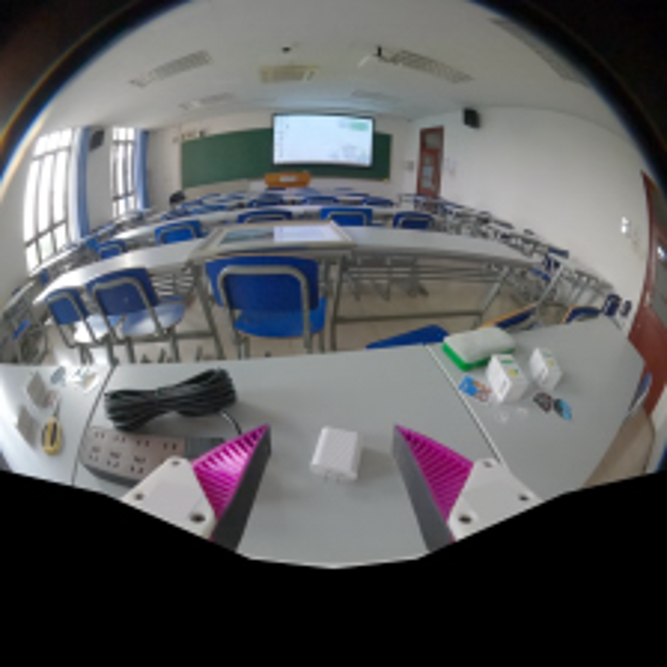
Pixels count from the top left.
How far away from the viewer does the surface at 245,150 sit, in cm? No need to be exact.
491
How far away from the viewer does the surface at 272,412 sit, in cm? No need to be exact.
33
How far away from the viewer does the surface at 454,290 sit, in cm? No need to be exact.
262
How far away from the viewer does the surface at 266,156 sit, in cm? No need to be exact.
514
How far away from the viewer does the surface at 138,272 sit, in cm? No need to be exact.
75
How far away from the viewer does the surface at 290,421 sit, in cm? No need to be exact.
32
